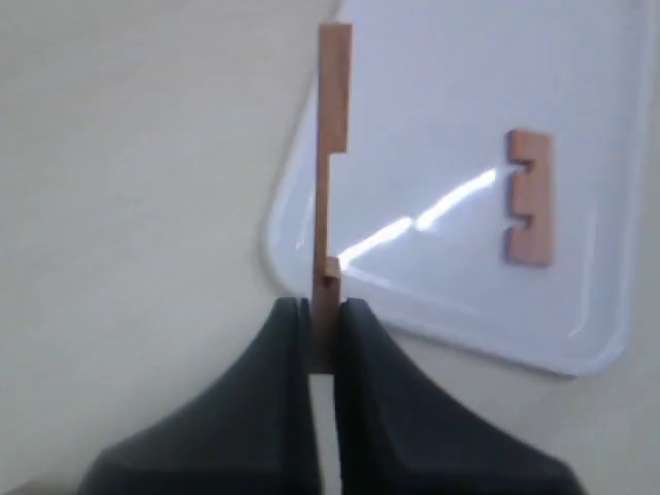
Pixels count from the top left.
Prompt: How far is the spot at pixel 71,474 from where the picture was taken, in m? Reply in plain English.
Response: The z-distance from the camera to the spot at pixel 71,474 is 0.207 metres.

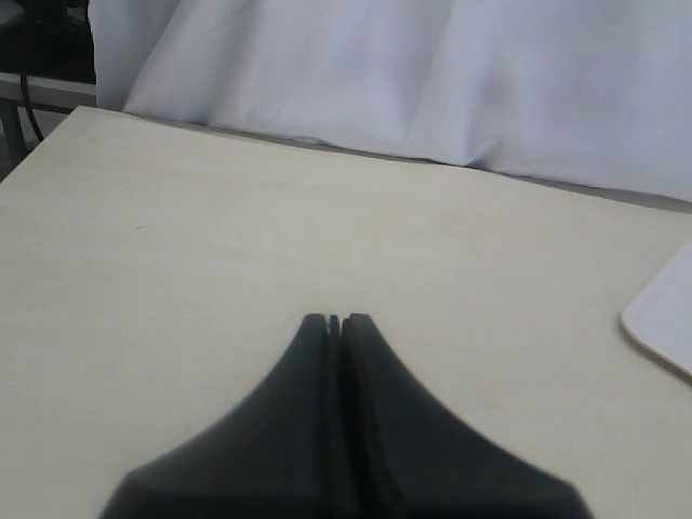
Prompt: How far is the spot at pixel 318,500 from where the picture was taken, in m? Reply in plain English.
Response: The z-distance from the camera to the spot at pixel 318,500 is 0.051 metres.

